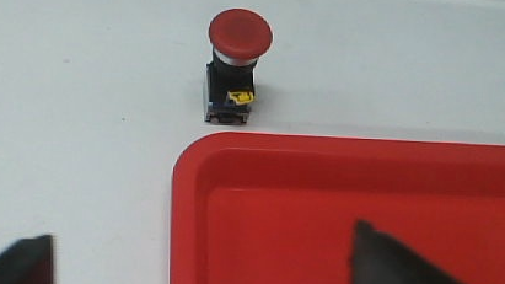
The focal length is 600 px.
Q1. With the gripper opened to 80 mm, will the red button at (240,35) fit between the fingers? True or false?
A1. true

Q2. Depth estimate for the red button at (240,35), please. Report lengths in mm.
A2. about 356 mm

